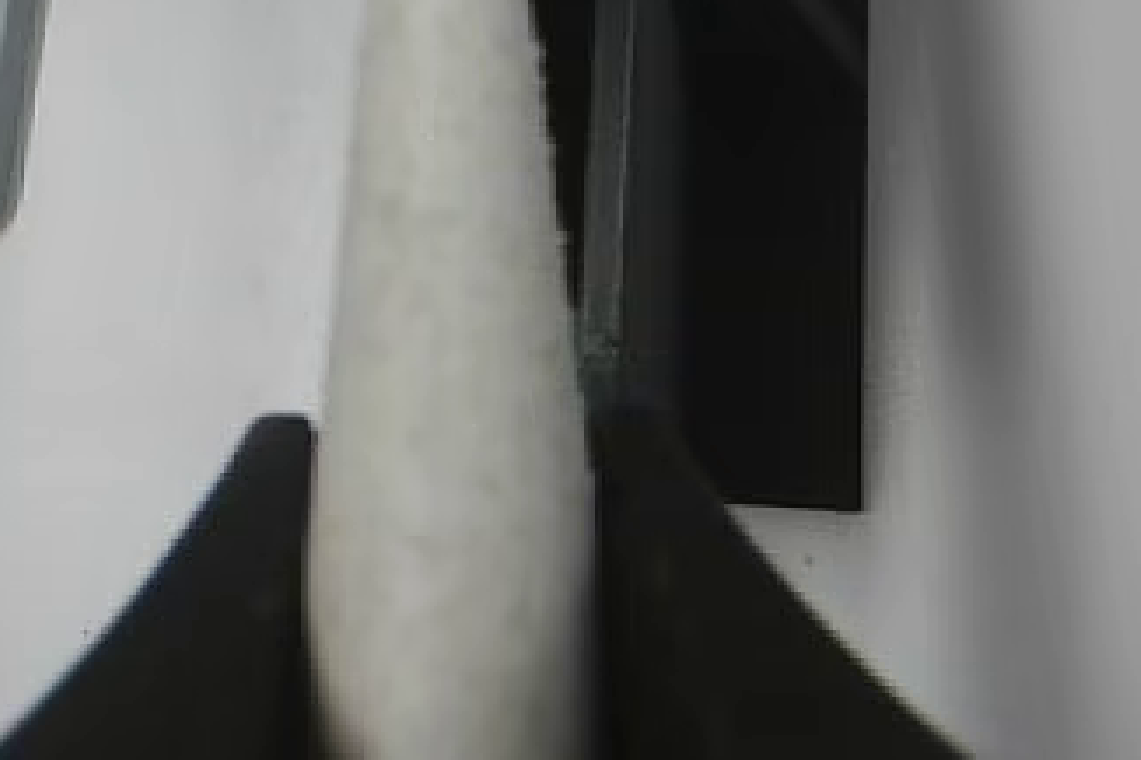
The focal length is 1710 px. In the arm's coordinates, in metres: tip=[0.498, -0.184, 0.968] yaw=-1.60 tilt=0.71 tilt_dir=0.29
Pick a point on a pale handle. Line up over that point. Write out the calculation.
Pale handle: at (456, 432)
Where the gripper would land: (462, 551)
Offset right in the picture ≈ 0.006 m
Offset up in the picture ≈ 0.005 m
Picture right, in the arm's axes = (cos(yaw), sin(yaw)) = (cos(-1.60), sin(-1.60)) = (-0.029, -1.000)
Picture up, in the arm's axes = (-sin(yaw), cos(yaw)) = (1.000, -0.029)
Move = offset right × picture right + offset up × picture up = 0.006 × (-0.029, -1.000) + 0.005 × (1.000, -0.029) = (0.005, -0.006) m
Goal = tip + move = (0.498, -0.184) + (0.005, -0.006) = (0.503, -0.190) m
Length of the move = √(0.005² + (-0.006)²) = 0.008 m
Already lined up (within 0.02 m)? 0.008 < 0.02, so yes
